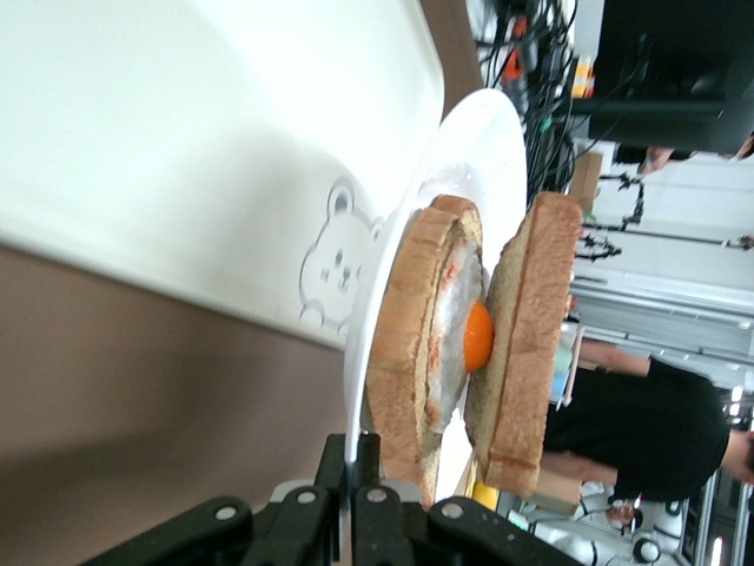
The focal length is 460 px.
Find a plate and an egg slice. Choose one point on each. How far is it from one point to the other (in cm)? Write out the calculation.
Plate: at (475, 159), depth ≈ 22.8 cm
Egg slice: at (460, 291), depth ≈ 18.5 cm
Difference across the image ≈ 6.7 cm
Depth difference = 22.8 - 18.5 = 4.3 cm
Total distance = √(difference across the image² + depth difference²) = √(6.7² + 4.3²) = 8.0 cm
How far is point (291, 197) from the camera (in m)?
0.266
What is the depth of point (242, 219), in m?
0.233
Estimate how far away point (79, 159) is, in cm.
15.7
